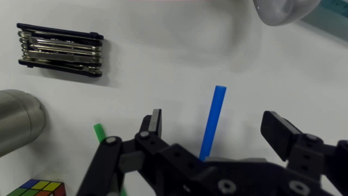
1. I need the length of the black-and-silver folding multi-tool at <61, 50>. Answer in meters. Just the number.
0.084
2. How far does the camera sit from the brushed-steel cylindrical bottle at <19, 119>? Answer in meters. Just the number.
0.198
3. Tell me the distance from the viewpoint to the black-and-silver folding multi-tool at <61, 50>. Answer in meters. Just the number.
0.184
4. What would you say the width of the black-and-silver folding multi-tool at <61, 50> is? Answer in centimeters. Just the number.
4.1
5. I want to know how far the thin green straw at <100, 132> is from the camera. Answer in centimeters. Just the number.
22.4
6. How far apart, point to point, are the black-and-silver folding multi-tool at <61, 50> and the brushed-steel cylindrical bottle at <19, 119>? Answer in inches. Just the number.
3.5
